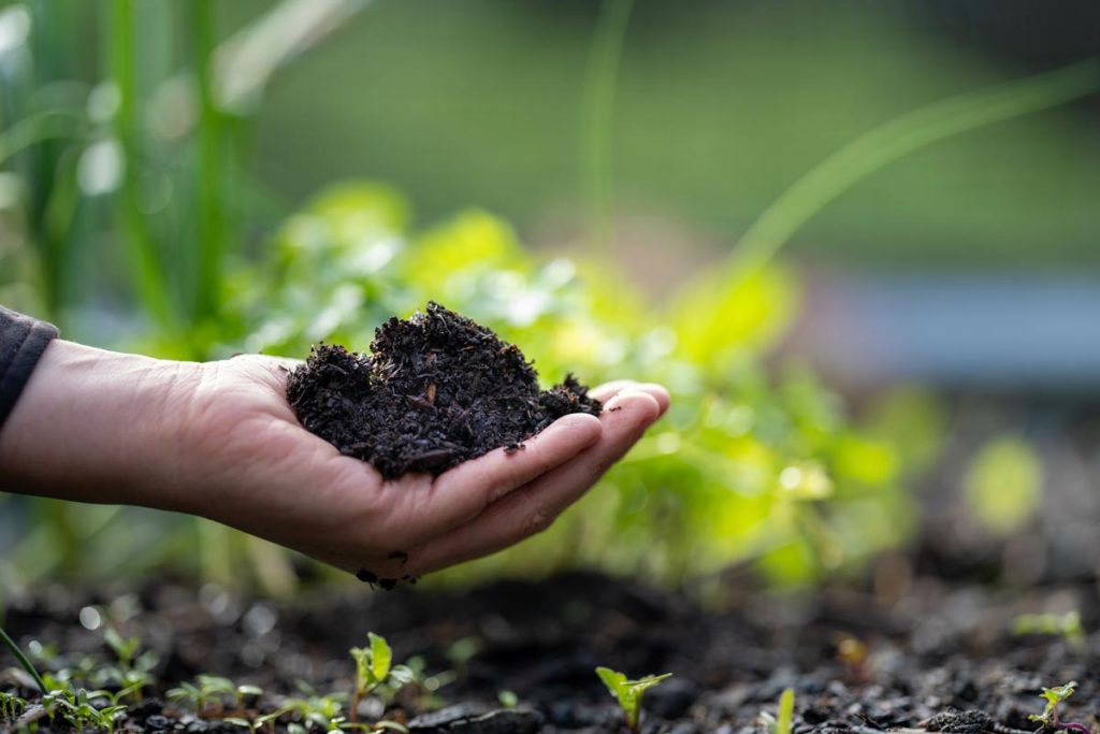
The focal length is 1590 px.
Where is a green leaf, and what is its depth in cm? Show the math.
Location: (1004, 485)
Opposite edges: (999, 536), (1010, 436)
Size in pixels = sqrt((1010 - 999)**2 + (536 - 436)**2) = 101 px
Real size ~ 5.2 cm
Depth = focal length * real size / size in pixels = 1590 * 5.2 / 101 = 81.9 cm
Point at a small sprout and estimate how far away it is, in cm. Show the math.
Location: (213, 693)
Opposite edges: (168, 694), (263, 692)
Size in pixels = sqrt((263 - 168)**2 + (694 - 692)**2) = 95 px
Real size ~ 3.0 cm
Depth = focal length * real size / size in pixels = 1590 * 3.0 / 95 = 50.2 cm
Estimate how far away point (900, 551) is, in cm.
82.0
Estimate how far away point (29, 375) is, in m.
0.45
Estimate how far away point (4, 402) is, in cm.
44.7
